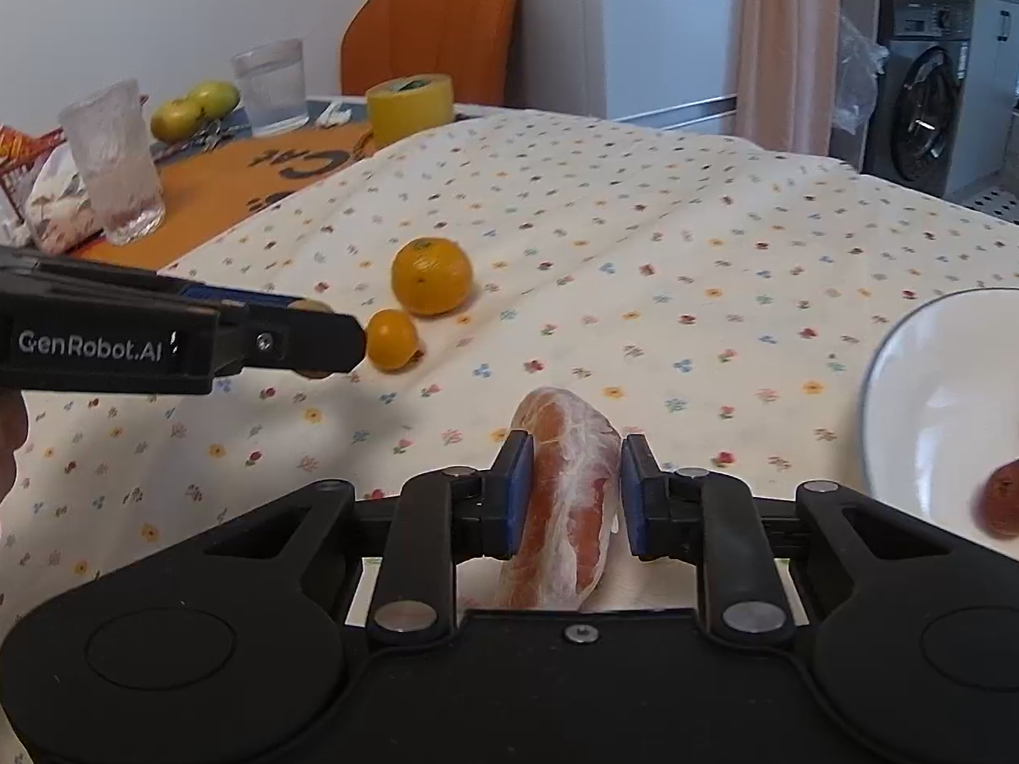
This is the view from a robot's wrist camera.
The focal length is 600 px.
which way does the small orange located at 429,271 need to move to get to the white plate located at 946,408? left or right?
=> Right.
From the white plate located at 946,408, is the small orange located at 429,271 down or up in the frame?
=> Up.
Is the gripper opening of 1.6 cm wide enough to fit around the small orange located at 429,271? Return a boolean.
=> False
